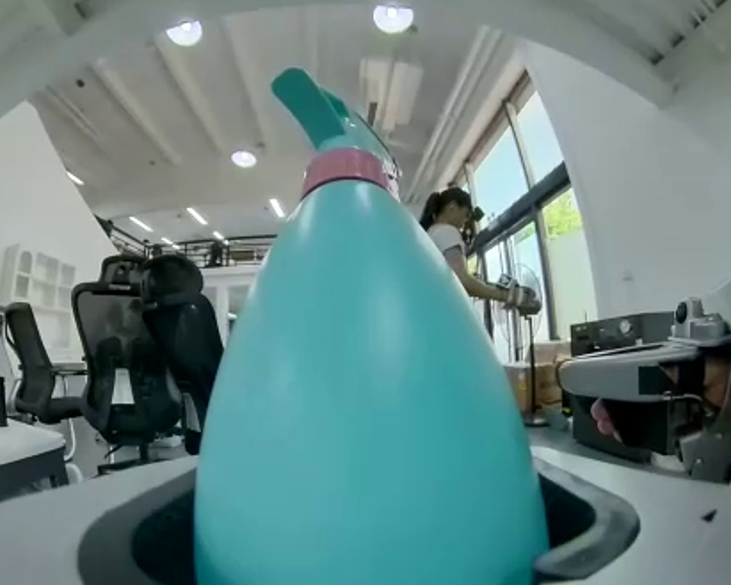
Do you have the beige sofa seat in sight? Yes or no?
no

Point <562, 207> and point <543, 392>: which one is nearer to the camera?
Point <543, 392> sits closer.

